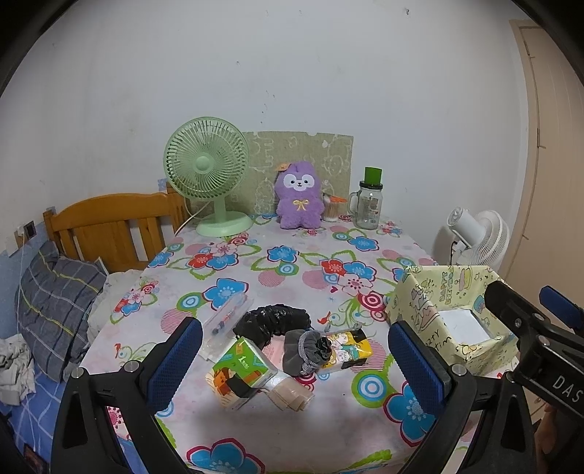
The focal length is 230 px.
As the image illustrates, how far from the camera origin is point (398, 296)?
291 millimetres

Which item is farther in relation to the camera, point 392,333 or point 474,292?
point 474,292

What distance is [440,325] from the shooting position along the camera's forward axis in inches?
7.32

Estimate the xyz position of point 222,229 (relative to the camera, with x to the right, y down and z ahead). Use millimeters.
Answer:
(-199, -70, 593)

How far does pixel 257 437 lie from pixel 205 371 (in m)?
0.11

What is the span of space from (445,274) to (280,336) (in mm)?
260

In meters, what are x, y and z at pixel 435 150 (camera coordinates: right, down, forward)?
(0.542, -0.400, 0.669)

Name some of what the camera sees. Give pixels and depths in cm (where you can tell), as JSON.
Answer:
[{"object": "clear pen case", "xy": [226, 317]}, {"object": "black crinkled roll", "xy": [277, 321], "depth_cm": 28.6}, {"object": "purple plush toy", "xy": [299, 197], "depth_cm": 62.4}, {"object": "green tissue pack", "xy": [239, 368], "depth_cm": 20.1}, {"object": "green desk fan", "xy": [208, 175], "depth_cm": 47.6}, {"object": "grey scrunchie", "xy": [305, 350], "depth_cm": 22.0}]

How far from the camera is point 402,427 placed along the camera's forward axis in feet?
0.56

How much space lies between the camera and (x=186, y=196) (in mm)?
517

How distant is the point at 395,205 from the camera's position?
772mm

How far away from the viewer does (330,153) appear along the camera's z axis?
68.1 cm

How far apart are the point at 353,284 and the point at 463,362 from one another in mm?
271

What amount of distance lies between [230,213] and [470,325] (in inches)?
27.87

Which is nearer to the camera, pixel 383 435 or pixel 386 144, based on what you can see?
pixel 383 435

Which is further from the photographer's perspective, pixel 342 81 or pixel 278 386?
pixel 342 81

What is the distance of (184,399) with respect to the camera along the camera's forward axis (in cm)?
20.0

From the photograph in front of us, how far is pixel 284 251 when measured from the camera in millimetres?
522
